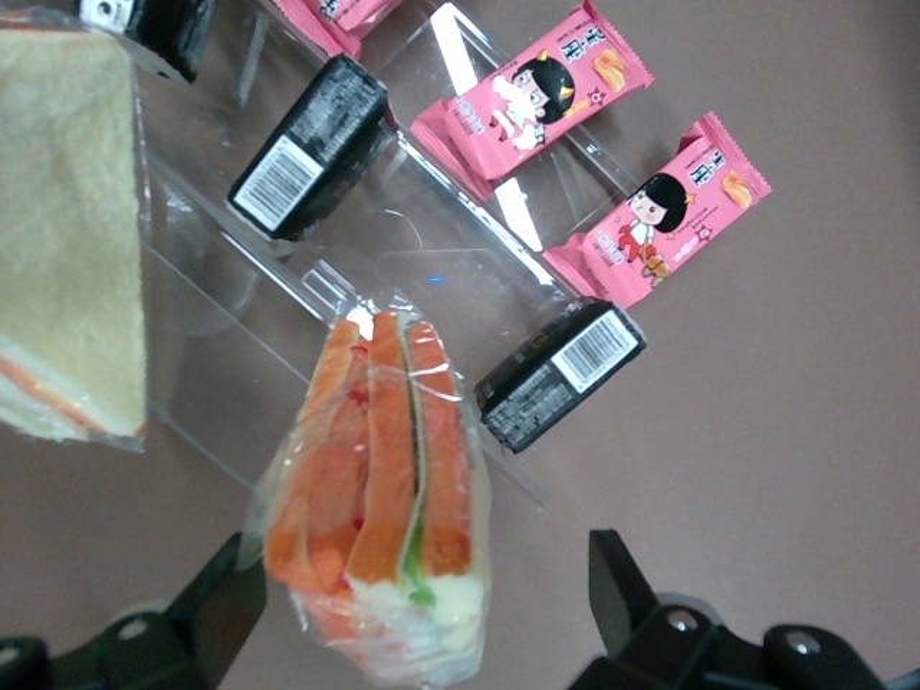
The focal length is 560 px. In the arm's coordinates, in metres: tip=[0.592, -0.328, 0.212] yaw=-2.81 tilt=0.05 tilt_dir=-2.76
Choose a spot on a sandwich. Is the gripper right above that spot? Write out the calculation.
Sandwich: at (377, 490)
Spot straight below the gripper: (431, 535)
Error right in the picture ~ -0.012 m
Error up in the picture ~ 0.021 m
Picture right, in the arm's axes = (cos(yaw), sin(yaw)) = (cos(-2.81), sin(-2.81)) = (-0.946, -0.326)
Picture up, in the arm's axes = (-sin(yaw), cos(yaw)) = (0.326, -0.946)
Move = error right * picture right + error up * picture up = -0.012 * (-0.946, -0.326) + 0.021 * (0.326, -0.946) = (0.018, -0.016) m
New position = tip + move = (0.592, -0.328) + (0.018, -0.016) = (0.610, -0.344) m
Length of the move = sqrt(0.018**2 + (-0.016)**2) = 0.024 m
Lined up (within 0.02 m)? 0.024 >= 0.02, so no
